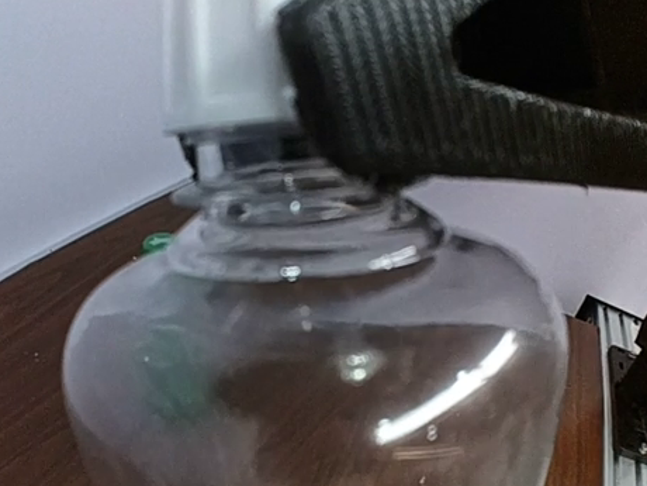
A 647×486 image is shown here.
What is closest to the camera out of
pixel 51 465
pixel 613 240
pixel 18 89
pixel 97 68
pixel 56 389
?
pixel 51 465

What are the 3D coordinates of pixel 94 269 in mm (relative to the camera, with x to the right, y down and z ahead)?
(-284, 31, 540)

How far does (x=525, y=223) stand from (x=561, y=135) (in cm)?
66.9

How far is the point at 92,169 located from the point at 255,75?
659mm

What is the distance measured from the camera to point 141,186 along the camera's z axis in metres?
0.724

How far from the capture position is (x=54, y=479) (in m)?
0.300

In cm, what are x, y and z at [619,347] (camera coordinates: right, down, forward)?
(42.3, 14.5, 57.3)

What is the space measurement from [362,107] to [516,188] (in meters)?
0.670

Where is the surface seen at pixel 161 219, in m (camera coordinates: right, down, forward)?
(-0.242, -0.037, 0.678)

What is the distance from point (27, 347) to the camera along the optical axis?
410 millimetres

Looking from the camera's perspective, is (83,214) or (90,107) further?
(83,214)

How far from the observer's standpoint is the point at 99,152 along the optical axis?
613 mm

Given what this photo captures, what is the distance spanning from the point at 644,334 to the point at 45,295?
67.3 cm

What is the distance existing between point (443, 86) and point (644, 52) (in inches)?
1.55

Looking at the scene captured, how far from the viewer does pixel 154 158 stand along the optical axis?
728 millimetres

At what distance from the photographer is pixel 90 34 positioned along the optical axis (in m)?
0.524

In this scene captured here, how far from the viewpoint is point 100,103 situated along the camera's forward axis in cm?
58.4

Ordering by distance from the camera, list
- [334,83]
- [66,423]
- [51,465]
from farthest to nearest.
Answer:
1. [66,423]
2. [51,465]
3. [334,83]

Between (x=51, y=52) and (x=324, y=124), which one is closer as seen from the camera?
(x=324, y=124)

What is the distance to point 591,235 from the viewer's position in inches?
24.67

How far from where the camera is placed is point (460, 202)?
0.693 metres

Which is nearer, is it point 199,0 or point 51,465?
point 199,0

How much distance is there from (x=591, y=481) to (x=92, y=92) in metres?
0.747
